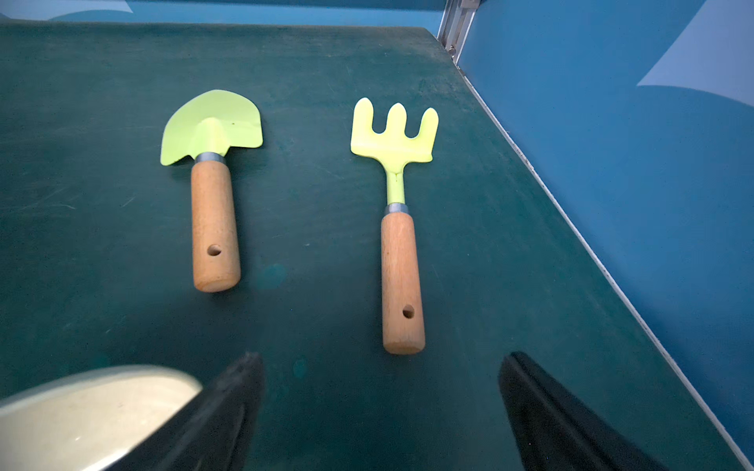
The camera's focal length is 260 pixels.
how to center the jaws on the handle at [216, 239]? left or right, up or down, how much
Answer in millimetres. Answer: Left: 97 millimetres / up: 9 millimetres.
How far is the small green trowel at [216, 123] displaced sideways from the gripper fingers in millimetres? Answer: Left: 134 millimetres.
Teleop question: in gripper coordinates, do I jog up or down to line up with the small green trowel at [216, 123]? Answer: Up.
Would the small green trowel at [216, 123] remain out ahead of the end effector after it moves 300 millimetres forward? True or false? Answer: False.
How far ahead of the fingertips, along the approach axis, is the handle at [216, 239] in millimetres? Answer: 74 millimetres.
